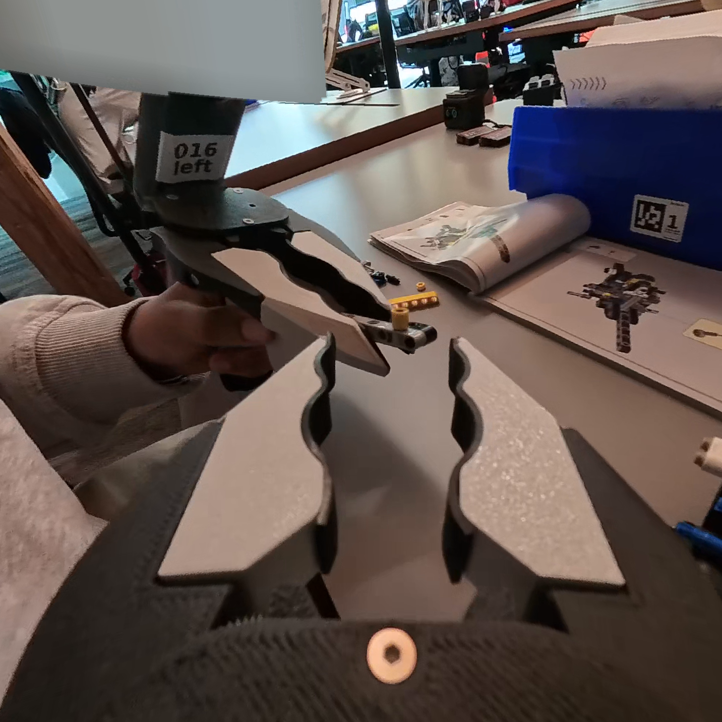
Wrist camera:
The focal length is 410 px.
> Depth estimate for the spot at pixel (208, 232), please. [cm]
Around 22cm.
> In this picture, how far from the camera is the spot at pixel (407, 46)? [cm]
That's 281cm.
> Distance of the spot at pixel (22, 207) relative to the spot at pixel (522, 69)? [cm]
Straight line: 281cm.
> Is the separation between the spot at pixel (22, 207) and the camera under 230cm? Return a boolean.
true
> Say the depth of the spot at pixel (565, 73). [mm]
The spot at pixel (565, 73) sits about 305mm away.
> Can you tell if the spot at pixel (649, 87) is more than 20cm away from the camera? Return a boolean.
true
